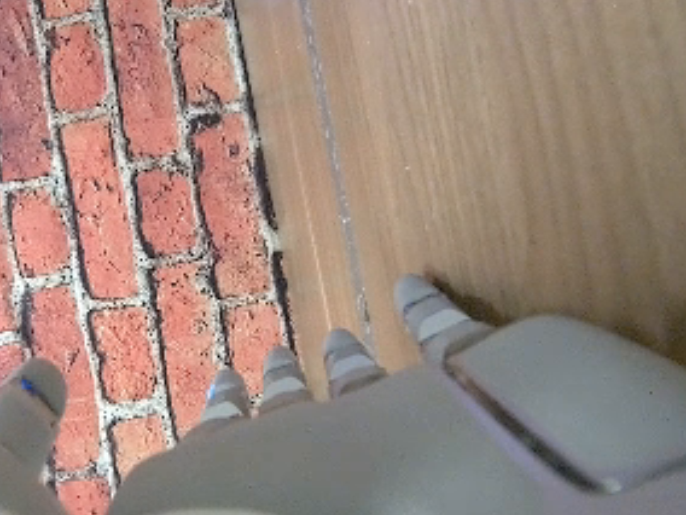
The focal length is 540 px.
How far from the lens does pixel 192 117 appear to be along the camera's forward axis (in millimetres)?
548

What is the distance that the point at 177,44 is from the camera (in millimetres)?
546

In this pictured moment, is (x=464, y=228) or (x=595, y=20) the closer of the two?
(x=595, y=20)

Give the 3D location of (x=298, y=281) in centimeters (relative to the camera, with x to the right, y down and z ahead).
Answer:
(-4.5, 2.1, 50.1)

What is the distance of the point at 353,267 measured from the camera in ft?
1.012

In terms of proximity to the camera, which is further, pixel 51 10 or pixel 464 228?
pixel 51 10

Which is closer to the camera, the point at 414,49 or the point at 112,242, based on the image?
the point at 414,49

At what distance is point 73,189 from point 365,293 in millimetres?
375

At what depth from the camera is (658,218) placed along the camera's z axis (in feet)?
0.375

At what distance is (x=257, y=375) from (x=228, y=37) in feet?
1.081

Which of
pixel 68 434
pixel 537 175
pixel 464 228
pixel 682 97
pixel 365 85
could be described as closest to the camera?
pixel 682 97

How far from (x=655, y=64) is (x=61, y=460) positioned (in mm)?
577

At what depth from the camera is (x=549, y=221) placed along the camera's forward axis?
0.143m

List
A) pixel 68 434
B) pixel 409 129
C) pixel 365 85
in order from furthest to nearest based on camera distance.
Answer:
pixel 68 434 > pixel 365 85 > pixel 409 129

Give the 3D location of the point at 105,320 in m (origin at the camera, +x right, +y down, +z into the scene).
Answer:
(-0.250, 0.061, 0.523)

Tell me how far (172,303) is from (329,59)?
0.339m

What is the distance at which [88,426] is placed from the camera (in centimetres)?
51.7

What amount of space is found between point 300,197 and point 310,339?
5.02 inches

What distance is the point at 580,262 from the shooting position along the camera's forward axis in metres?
0.136

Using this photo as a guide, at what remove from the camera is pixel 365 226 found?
275 mm

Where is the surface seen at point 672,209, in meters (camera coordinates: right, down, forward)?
(0.054, -0.007, 0.111)

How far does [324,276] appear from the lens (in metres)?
0.385

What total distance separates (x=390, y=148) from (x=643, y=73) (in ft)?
0.403
